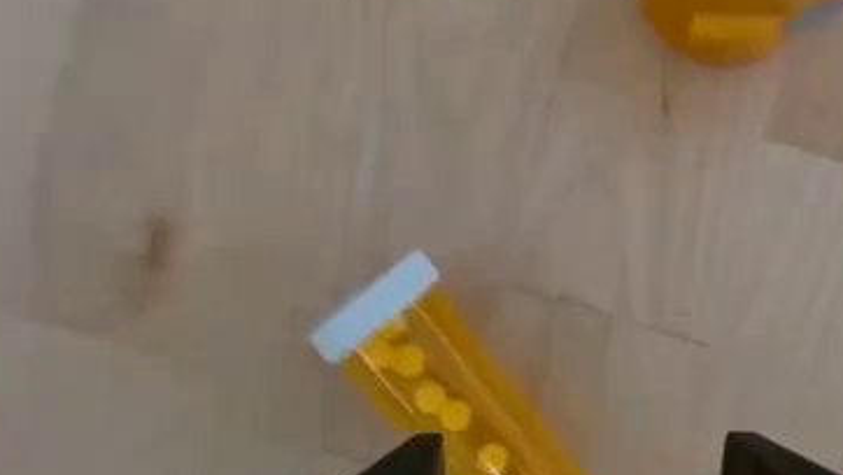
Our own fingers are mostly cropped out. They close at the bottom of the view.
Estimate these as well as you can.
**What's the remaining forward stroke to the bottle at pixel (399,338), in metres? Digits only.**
0.036

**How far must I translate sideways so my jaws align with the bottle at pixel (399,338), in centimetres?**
3.1 to the left

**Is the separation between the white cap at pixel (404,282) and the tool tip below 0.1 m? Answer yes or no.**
Yes

